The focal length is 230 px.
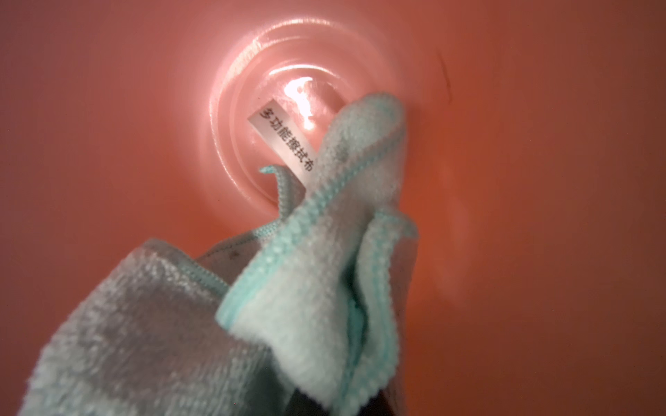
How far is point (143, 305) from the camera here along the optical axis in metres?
0.07

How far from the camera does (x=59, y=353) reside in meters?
0.05

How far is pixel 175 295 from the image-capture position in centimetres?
7.4

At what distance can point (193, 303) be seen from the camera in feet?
0.25

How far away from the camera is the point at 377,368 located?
0.06m

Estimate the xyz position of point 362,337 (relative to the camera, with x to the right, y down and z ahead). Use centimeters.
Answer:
(0.9, 3.7, 6.9)

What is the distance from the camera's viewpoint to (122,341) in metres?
0.06

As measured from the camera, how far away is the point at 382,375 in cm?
6.1

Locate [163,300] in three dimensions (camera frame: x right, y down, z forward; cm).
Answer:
(-5.2, 2.8, 7.2)

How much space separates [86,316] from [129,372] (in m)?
0.02

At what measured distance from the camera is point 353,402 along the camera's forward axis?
0.06 meters

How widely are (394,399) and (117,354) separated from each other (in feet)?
0.24
